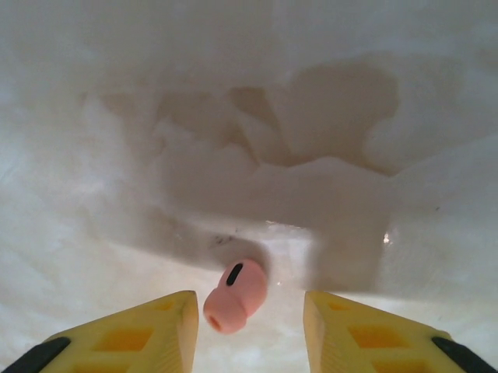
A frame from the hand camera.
Q: Tell me the width of the coral earbud in the real world.
A: roughly 1.3 cm
Q: What does the coral earbud measure lengthwise?
A: roughly 2.2 cm
Q: Where along the depth axis is the coral earbud, counting from the camera?
A: roughly 8.7 cm
